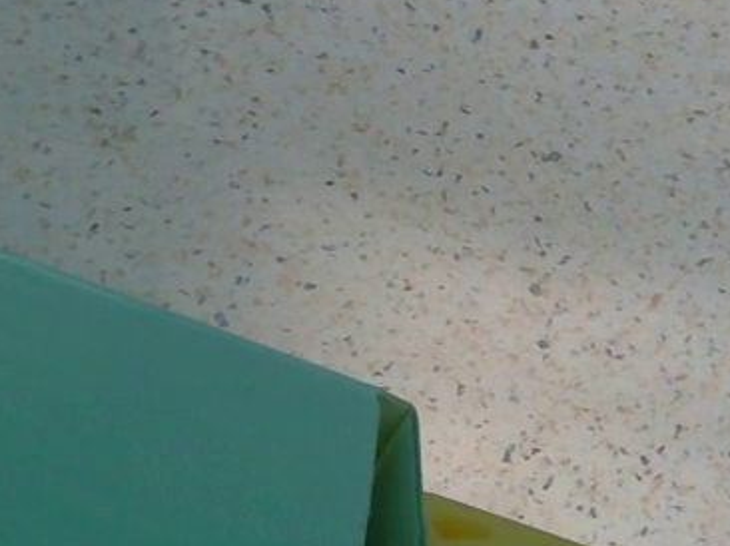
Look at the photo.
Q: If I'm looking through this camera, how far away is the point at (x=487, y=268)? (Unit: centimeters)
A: Estimated at 25.1 cm.
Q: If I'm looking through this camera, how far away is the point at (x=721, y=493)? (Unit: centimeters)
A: Estimated at 26.8 cm.
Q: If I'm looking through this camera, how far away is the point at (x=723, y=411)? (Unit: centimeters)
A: Estimated at 27.1 cm.
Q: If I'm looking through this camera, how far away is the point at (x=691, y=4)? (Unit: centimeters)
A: Estimated at 28.3 cm.
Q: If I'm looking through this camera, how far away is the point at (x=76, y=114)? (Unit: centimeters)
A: Estimated at 21.9 cm.
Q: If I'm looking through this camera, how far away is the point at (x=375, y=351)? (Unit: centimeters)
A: Estimated at 23.9 cm.
